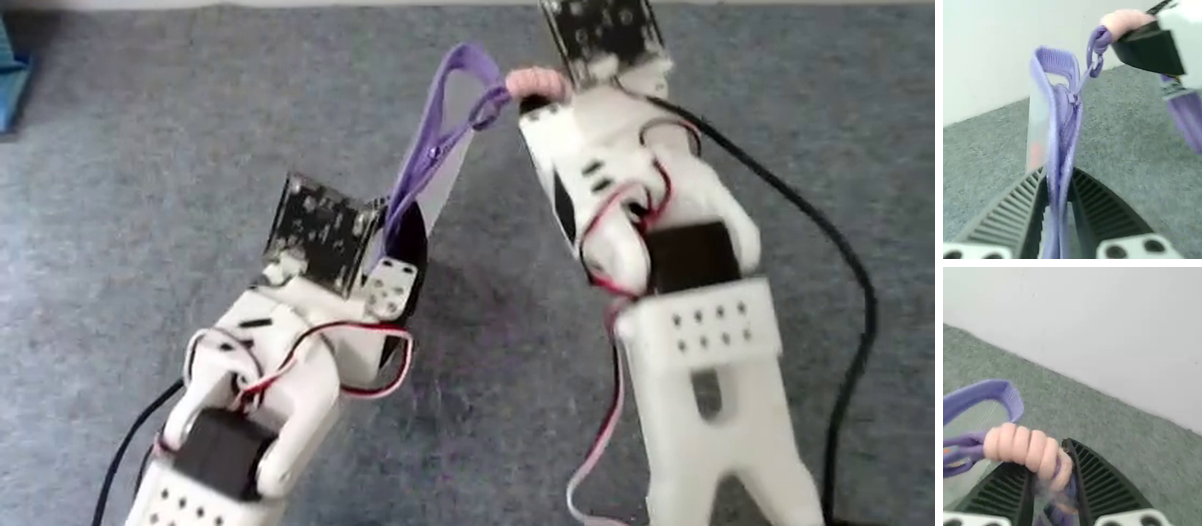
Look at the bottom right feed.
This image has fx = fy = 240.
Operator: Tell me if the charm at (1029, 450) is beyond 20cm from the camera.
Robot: No
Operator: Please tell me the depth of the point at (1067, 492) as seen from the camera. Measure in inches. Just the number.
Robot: 3.8
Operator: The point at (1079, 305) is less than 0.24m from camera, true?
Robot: No
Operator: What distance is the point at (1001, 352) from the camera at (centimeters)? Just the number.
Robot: 45.8
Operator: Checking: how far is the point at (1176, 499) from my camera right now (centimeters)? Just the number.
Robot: 34.9
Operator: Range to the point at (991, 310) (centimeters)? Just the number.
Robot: 41.3
